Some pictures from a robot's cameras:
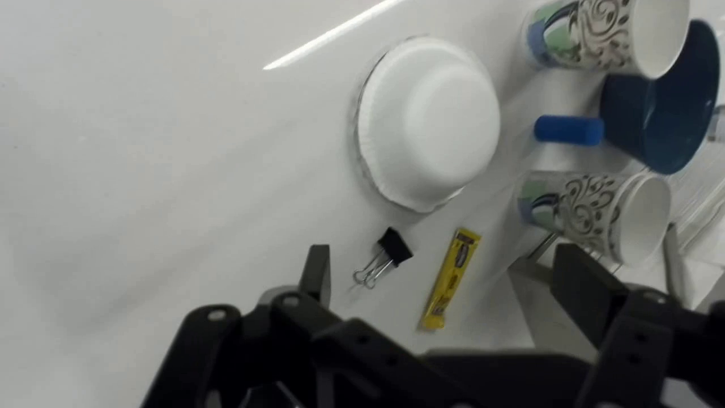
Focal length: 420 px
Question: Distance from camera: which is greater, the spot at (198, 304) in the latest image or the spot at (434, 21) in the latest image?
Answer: the spot at (434, 21) in the latest image

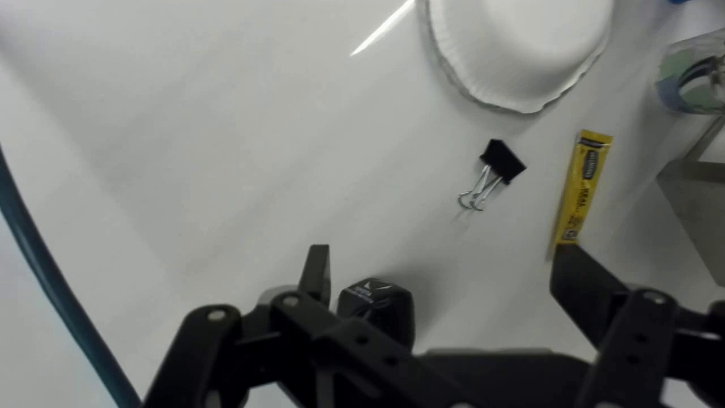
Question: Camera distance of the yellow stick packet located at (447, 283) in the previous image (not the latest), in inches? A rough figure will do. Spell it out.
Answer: seventeen inches

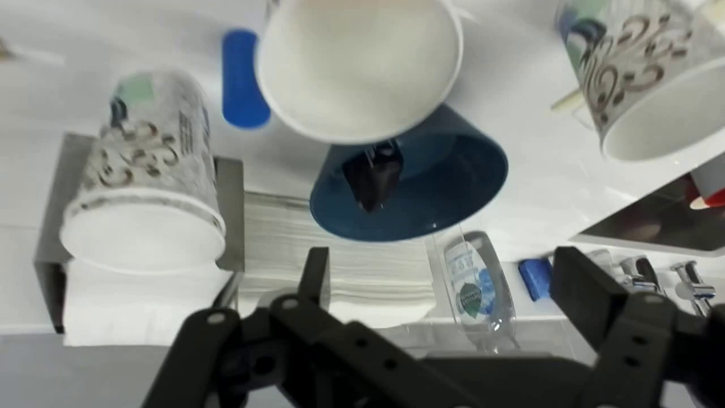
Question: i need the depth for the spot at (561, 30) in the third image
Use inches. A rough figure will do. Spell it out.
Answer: twelve inches

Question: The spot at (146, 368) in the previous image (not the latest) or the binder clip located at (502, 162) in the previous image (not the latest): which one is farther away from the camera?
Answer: the binder clip located at (502, 162) in the previous image (not the latest)

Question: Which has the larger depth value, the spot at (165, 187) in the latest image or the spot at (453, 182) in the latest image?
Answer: the spot at (453, 182) in the latest image

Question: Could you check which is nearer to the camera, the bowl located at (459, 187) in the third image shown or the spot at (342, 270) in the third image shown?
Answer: the bowl located at (459, 187) in the third image shown

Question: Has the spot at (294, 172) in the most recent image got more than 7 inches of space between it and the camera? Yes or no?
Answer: yes

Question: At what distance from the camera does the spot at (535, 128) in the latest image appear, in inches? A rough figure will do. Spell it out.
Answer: sixteen inches

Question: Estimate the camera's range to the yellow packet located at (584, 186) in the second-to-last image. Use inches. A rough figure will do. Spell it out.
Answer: fourteen inches

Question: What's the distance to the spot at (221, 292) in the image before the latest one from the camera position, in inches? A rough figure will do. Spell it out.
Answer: eleven inches

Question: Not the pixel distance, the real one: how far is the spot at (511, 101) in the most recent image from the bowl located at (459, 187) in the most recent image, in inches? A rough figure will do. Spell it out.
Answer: four inches

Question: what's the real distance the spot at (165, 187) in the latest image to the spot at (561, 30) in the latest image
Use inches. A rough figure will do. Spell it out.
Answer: twelve inches

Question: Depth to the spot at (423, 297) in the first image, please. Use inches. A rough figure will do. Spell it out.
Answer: sixteen inches

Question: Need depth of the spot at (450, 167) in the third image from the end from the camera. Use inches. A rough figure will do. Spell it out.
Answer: thirteen inches

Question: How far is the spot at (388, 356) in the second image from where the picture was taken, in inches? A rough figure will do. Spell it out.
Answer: three inches

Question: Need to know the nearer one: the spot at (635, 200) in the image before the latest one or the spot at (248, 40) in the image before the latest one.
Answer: the spot at (248, 40) in the image before the latest one

